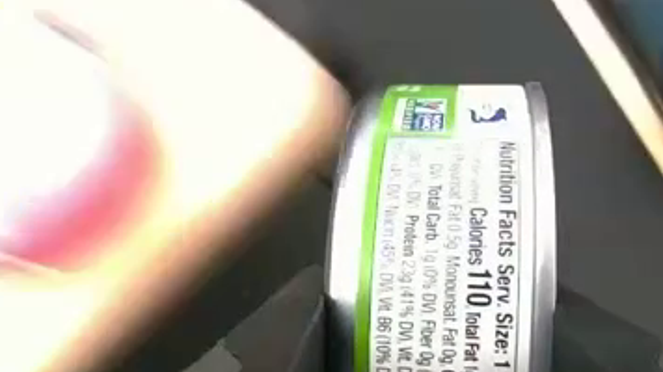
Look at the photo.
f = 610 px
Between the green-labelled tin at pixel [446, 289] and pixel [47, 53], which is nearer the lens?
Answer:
The green-labelled tin at pixel [446, 289].
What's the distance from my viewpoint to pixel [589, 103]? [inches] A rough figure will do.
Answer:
Roughly 14 in.
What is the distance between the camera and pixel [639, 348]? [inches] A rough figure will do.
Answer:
Roughly 3 in.
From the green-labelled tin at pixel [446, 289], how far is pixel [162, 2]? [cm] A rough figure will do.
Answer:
Roughly 20 cm.
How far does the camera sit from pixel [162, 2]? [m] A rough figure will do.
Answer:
Roughly 0.24 m.
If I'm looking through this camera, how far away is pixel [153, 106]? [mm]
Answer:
Roughly 224 mm.
